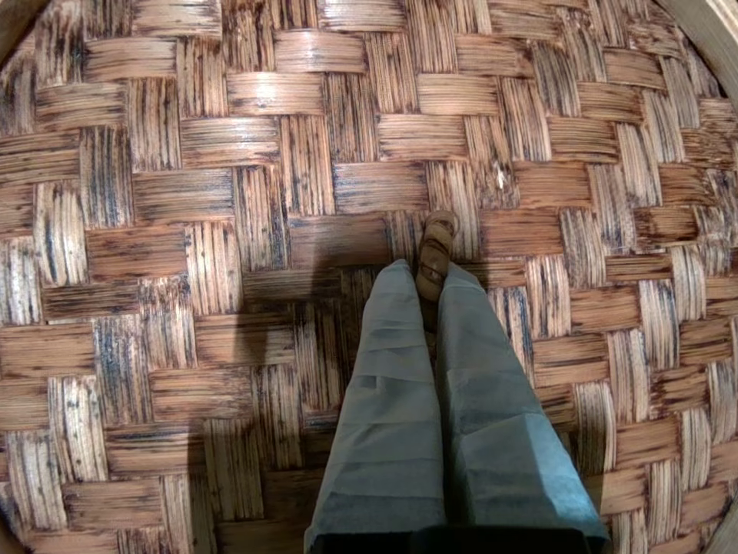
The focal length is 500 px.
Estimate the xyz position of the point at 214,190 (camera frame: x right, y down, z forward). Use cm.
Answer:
(-4.2, -2.3, 13.5)

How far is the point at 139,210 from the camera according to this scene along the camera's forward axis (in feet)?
0.44

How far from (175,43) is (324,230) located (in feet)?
0.21

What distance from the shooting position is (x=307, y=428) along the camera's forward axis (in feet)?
0.45

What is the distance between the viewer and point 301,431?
0.14 meters

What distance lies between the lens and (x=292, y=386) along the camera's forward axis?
138mm

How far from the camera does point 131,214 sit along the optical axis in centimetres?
13.5

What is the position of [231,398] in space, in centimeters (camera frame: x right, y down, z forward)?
(-3.8, 3.3, 13.8)

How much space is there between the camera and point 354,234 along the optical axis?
139 mm

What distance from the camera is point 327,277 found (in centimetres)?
13.8

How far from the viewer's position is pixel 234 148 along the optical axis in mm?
136

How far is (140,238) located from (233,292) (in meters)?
0.03

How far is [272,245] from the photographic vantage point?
137mm

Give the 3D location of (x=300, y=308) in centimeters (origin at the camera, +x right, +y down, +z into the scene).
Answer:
(-1.9, 0.9, 13.8)
